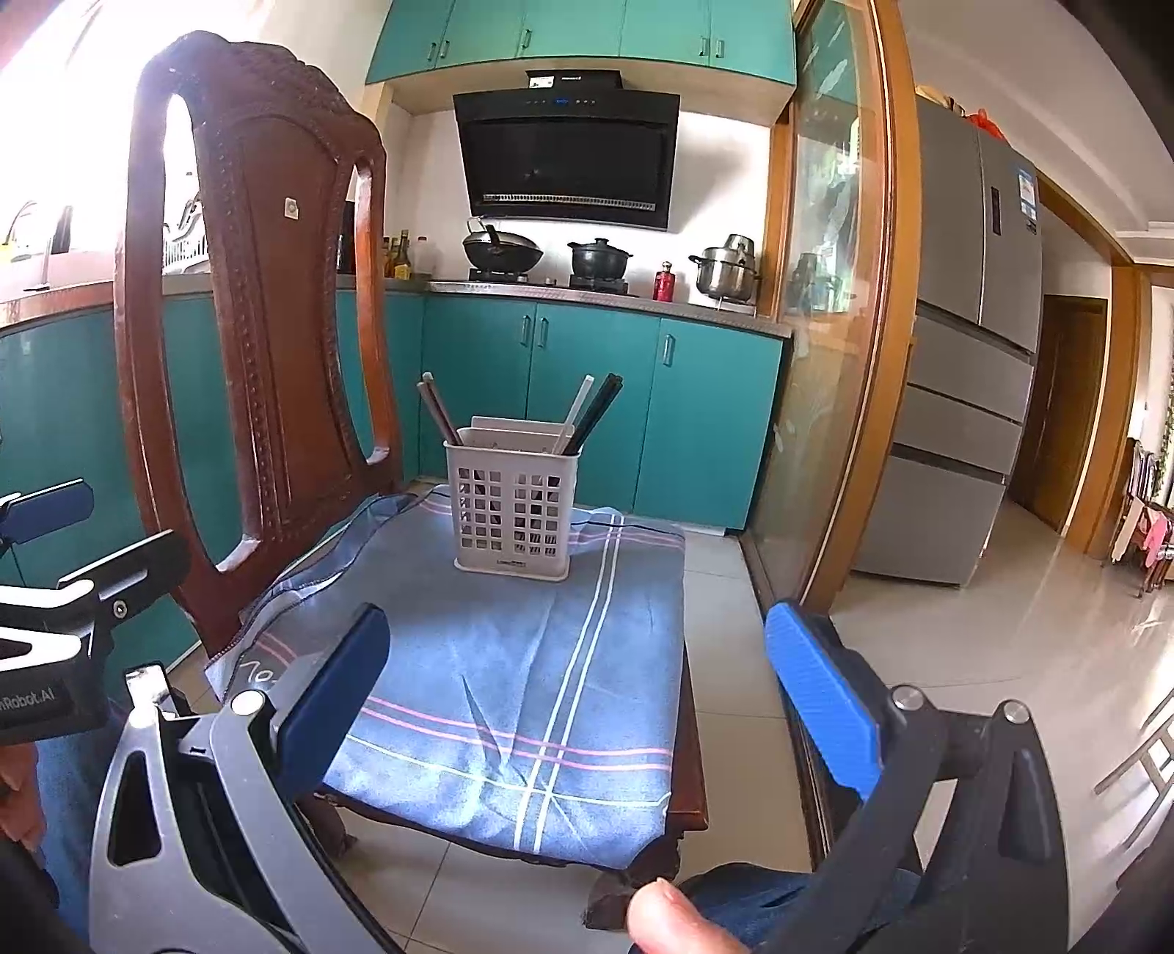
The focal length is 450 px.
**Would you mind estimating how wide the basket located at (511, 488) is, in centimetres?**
13.6 cm or so.

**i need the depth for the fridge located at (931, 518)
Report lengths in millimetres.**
1307 mm or so.

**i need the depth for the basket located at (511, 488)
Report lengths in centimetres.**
Roughly 48.6 cm from the viewpoint.

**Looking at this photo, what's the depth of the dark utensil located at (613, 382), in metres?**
Somewhere near 0.410 m.

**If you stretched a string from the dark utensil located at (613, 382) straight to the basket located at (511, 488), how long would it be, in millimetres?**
163 mm or so.

